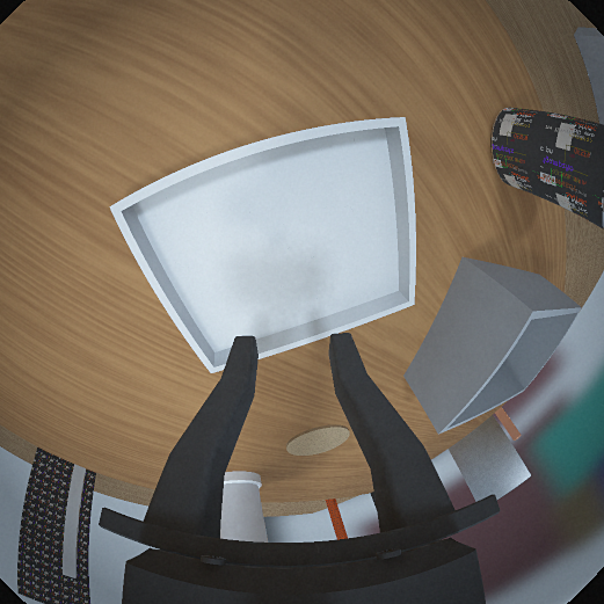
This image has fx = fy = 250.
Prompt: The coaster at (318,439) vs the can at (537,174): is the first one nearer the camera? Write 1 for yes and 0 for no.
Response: 0

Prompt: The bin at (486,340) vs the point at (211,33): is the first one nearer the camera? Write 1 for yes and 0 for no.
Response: 0

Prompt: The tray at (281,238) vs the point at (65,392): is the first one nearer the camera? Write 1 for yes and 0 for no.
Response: 1

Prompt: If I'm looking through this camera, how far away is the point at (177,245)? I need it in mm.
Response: Roughly 136 millimetres from the viewpoint.

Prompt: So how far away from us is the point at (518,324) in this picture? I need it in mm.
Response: 139 millimetres, roughly.

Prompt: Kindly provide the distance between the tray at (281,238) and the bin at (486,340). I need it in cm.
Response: Straight line: 18.1 centimetres.

